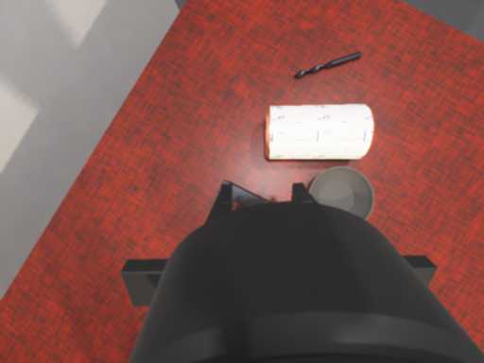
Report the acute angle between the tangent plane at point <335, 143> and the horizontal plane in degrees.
36
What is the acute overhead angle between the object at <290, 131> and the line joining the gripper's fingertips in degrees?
1
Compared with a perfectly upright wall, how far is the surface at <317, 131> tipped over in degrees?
78
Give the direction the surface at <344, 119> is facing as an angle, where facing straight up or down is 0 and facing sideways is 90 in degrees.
12
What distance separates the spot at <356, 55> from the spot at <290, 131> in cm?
16.5
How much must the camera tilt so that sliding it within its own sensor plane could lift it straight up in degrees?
85
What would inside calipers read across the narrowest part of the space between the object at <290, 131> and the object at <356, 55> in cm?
5.7
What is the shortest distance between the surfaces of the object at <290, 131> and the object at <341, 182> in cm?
1.0
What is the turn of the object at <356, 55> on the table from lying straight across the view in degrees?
17
